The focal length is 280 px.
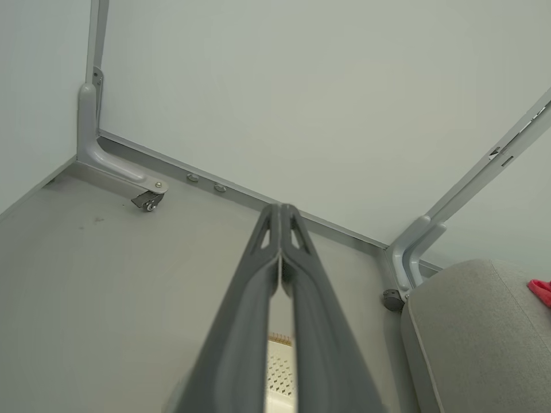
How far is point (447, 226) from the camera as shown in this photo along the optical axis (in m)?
0.842

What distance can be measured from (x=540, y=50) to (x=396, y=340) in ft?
2.390

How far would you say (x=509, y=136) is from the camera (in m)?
0.666

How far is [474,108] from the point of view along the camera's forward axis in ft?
2.050

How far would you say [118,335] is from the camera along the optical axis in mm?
475

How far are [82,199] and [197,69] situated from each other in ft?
1.260

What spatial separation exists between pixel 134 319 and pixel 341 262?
1.872 ft

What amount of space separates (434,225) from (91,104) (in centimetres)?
91.7

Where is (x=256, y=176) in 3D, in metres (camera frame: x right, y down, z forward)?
(-0.050, -0.080, 0.760)

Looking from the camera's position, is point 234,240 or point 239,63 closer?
point 239,63

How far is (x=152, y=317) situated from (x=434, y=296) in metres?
0.589

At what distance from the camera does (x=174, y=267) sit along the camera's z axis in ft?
1.987

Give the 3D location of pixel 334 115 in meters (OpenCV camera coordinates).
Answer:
(0.137, -0.210, 0.646)

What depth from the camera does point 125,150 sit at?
0.736 m

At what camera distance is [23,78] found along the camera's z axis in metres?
0.362

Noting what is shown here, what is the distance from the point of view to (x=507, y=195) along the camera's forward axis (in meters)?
0.764

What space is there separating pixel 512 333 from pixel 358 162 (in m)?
0.454

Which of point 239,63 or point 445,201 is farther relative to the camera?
point 445,201

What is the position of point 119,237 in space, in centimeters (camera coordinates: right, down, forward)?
(-33.0, 6.7, 59.4)

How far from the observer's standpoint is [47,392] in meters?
0.383

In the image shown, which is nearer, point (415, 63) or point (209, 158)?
point (415, 63)
